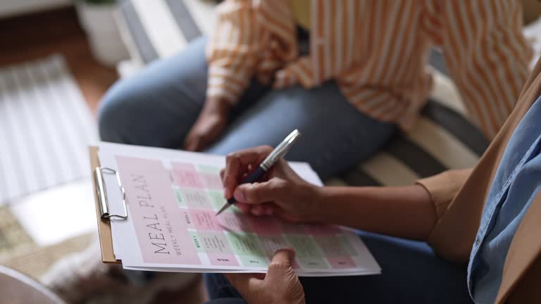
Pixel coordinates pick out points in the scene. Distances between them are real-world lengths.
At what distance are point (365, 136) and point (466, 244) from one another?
350 millimetres

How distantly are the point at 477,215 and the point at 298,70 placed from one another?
50 centimetres

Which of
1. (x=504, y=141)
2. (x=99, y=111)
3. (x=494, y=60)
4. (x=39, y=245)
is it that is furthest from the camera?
(x=39, y=245)

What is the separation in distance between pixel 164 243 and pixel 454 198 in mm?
401

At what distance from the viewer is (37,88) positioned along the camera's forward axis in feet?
6.27

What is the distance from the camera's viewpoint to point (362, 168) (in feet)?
3.31

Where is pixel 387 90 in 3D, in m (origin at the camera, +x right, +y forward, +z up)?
(0.25, 1.06, 0.13)

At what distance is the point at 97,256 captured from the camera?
3.79 feet

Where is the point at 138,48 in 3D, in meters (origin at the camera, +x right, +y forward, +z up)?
(-0.36, 1.35, 0.28)

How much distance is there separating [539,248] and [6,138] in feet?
5.54

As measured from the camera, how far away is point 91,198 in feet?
5.02

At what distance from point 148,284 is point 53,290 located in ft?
0.75

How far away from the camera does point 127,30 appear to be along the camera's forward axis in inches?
58.2

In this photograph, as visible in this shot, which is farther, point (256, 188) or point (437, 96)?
point (437, 96)

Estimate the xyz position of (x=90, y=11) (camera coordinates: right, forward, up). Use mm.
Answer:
(-669, 1858, 522)

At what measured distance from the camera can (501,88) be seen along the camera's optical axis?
89cm

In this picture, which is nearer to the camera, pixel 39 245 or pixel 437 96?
pixel 437 96

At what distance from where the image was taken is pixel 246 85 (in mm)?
1113

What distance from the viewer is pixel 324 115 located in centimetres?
98

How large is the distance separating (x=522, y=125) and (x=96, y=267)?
94 cm

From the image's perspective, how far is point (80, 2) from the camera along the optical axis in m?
1.93

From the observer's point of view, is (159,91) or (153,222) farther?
(159,91)

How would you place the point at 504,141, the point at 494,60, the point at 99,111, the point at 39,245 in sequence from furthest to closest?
the point at 39,245, the point at 99,111, the point at 494,60, the point at 504,141
